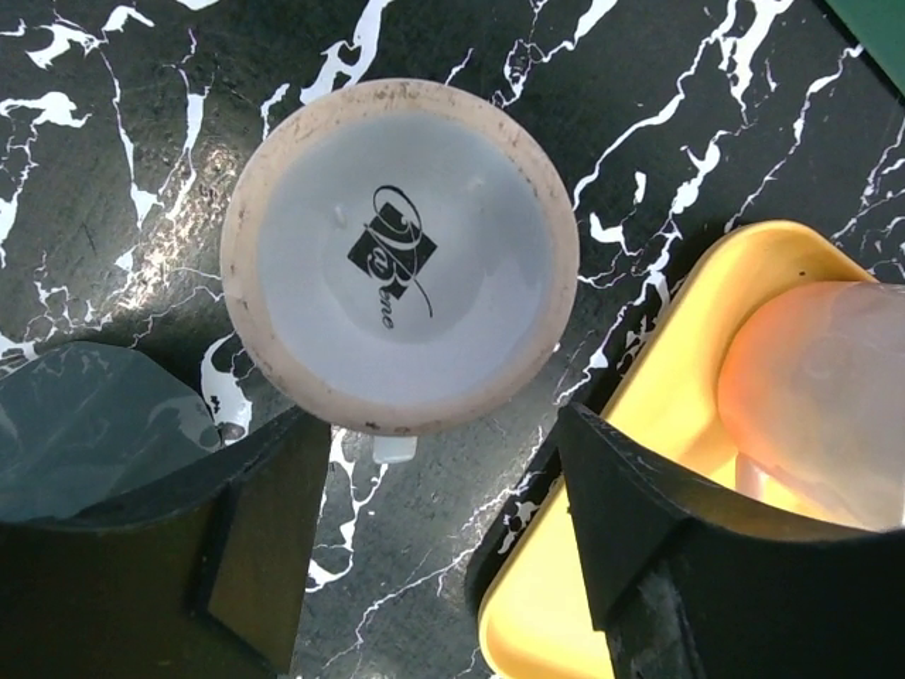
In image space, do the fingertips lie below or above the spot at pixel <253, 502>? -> Above
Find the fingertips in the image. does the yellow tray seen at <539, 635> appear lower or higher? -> Lower
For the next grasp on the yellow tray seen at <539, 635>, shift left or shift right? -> Right
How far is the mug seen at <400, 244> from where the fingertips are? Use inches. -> About 2.3 inches
